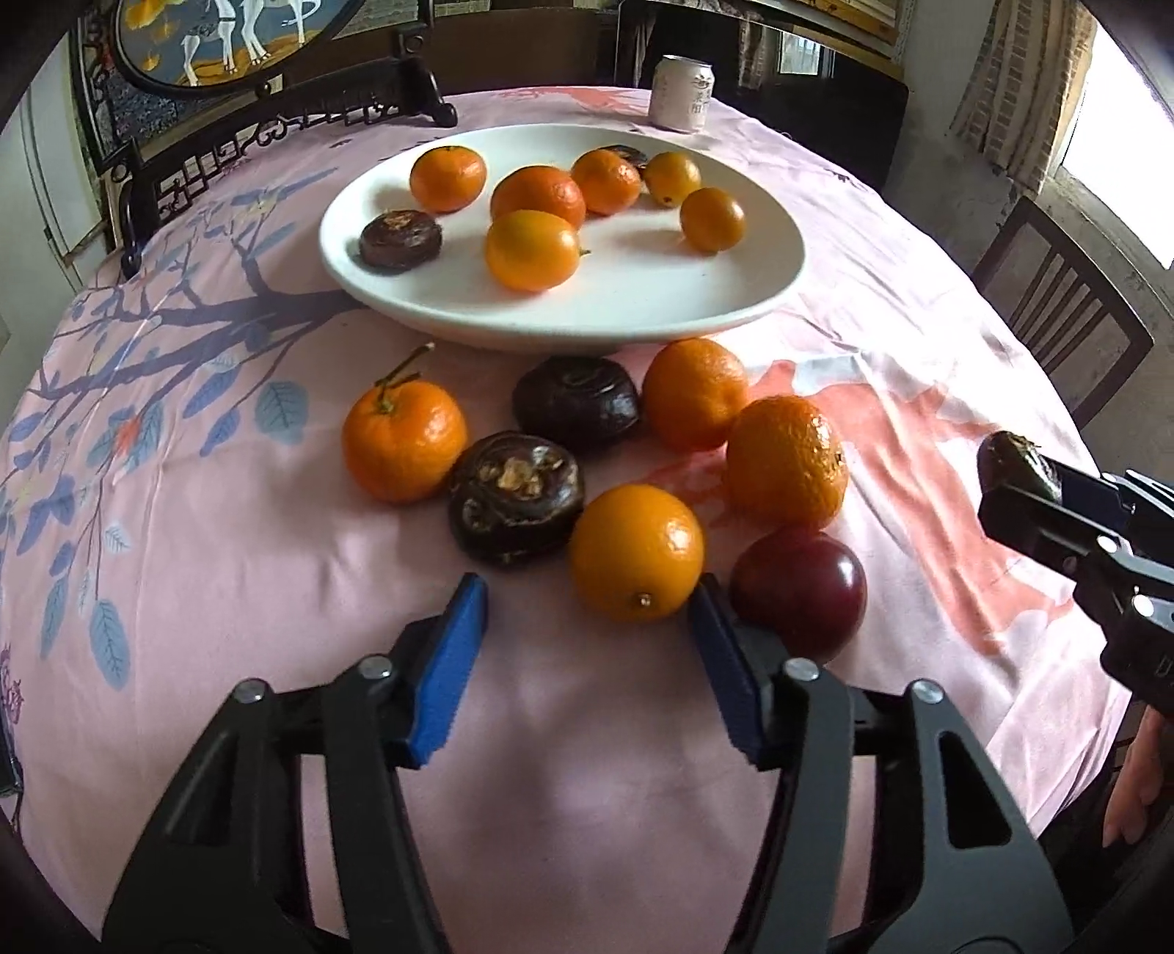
the dark wrinkled passion fruit at (515, 488) width (real): 38 mm.
estimated width of the orange at (637, 544): 34 mm.
the white drink can at (682, 84) observed depth: 339 mm.
the orange at (637, 544) distance to camera: 104 mm.
the white plate at (642, 286) depth: 200 mm.
